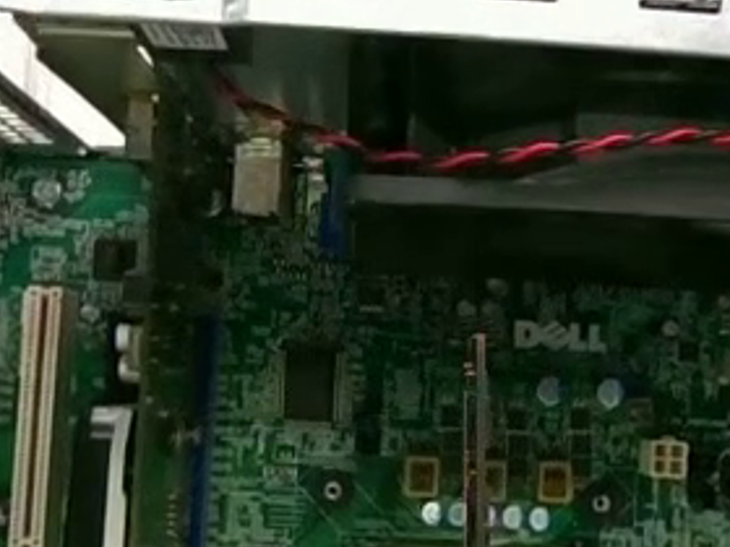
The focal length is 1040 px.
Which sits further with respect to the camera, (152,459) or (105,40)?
(152,459)

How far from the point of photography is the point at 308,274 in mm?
292

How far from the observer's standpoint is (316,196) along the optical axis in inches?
11.54

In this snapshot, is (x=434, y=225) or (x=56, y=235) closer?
(x=434, y=225)

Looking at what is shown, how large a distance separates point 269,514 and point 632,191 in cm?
17.0

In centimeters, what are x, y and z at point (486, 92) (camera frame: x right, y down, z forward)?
(1.8, -2.6, 15.2)

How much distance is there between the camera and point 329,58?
14.9 cm

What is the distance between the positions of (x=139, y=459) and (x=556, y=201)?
0.365 feet

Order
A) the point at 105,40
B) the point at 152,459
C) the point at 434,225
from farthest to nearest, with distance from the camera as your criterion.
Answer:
the point at 152,459 → the point at 105,40 → the point at 434,225

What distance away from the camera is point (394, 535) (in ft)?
0.93

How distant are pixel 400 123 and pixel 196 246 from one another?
0.12m

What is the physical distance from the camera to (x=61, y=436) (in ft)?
0.91

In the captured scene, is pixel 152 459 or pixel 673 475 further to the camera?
pixel 673 475

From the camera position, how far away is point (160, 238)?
0.22 meters

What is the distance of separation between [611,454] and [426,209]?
0.16m

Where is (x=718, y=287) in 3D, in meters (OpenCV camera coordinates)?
(0.090, 0.004, 0.258)

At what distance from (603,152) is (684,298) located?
15.3cm

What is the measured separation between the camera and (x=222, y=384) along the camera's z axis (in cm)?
29.0

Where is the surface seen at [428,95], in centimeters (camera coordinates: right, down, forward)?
(1.0, -2.6, 15.4)

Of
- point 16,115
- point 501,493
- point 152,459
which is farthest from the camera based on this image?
point 501,493

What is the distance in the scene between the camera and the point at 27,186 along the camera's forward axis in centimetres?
29.6

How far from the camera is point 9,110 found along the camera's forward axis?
9.84 inches

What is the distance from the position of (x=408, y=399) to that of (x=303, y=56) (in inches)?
6.13
